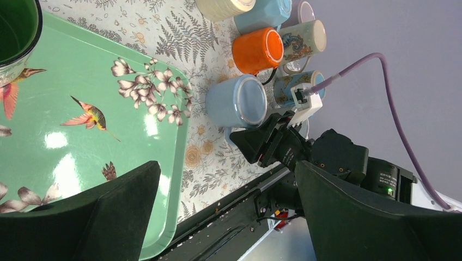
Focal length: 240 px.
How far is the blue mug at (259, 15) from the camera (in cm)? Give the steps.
Real size ~ 12.6 cm
Endpoints: (234, 19), (291, 12)
Size in the image = sqrt((291 - 234)**2 + (19 - 12)**2) = 57 px
Depth = focal length * real size / size in the image = 240 * 12.6 / 57 = 53.1 cm
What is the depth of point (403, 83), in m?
0.66
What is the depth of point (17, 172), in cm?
25.7
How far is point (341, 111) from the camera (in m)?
0.79
